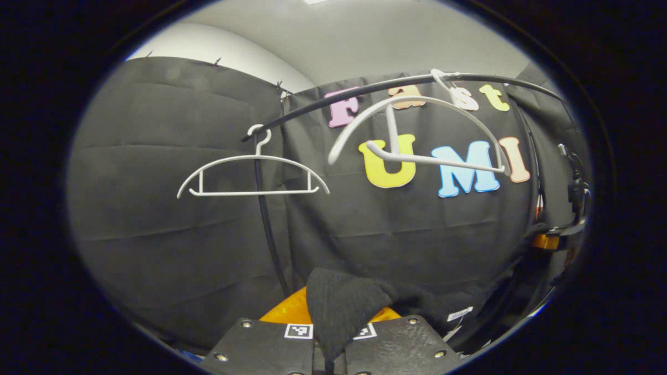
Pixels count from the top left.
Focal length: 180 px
What distance is the spot at (x=379, y=75) from the camera at?
(A) 1029 millimetres (B) 1682 millimetres
-> A
Compute the norm of the vector from the spot at (x=329, y=260) to the spot at (x=383, y=177).
(A) 613 millimetres (B) 1226 millimetres
-> A
how far away is the spot at (x=329, y=260) from the camera in this shot
(A) 932 millimetres (B) 632 millimetres
-> A
